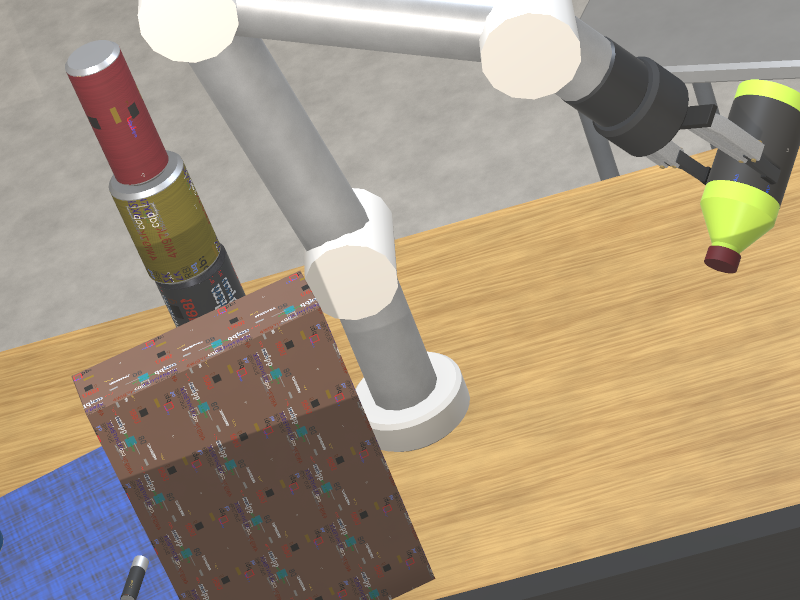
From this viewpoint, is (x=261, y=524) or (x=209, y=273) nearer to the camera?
(x=261, y=524)

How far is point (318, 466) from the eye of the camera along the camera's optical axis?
2.219 metres

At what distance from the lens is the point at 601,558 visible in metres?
1.637

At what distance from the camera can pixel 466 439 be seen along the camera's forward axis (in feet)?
8.051

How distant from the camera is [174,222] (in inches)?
97.87

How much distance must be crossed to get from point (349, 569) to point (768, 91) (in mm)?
556

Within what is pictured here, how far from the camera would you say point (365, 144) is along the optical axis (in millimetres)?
4525

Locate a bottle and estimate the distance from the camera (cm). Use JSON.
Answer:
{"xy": [742, 187], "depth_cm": 232.6}

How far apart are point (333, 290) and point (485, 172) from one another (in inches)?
79.23

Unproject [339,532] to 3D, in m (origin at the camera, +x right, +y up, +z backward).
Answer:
(-0.051, -0.196, -2.261)

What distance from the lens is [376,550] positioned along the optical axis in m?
2.284

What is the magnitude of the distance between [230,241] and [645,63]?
221.5 cm

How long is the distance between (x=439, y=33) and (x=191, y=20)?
0.203m

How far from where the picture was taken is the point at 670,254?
2573 mm

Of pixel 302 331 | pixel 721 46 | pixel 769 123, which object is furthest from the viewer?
pixel 721 46

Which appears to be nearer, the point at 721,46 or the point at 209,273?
the point at 209,273

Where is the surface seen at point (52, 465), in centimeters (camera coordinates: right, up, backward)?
(-34.0, -16.2, -261.7)

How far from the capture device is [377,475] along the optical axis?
224.3 centimetres
